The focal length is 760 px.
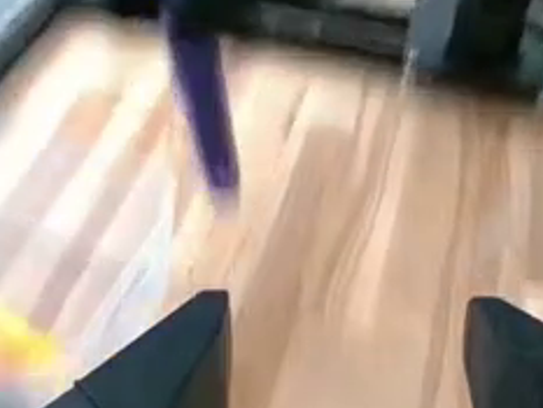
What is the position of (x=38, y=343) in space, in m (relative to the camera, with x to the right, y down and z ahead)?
(-0.132, 0.080, 0.433)

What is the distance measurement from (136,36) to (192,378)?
61.3cm

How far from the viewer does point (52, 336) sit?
438mm

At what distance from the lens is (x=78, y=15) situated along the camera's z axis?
67.9cm

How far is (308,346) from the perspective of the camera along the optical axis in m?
0.44

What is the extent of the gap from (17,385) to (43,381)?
0.01 m

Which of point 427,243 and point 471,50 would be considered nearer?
point 427,243

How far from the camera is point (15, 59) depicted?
615mm

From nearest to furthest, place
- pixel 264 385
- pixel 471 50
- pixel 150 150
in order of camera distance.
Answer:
pixel 264 385 → pixel 150 150 → pixel 471 50

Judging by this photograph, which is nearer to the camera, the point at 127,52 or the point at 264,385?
the point at 264,385

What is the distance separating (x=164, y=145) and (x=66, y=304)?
15.2cm

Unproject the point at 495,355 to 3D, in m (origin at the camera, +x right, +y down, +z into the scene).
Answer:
(0.028, 0.019, 0.094)

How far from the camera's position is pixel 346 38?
2.104ft

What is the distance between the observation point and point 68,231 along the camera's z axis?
49.5 centimetres

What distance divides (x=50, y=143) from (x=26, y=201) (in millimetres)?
59

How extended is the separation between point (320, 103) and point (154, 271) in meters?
0.21

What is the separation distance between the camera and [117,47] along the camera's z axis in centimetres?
64.3

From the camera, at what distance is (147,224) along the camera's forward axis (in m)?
0.50

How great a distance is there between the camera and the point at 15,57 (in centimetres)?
61.4

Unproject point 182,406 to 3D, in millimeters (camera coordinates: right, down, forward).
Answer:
(-9, 20, 74)

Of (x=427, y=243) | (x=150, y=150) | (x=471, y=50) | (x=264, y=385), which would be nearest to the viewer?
(x=264, y=385)

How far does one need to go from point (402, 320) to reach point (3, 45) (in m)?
0.38
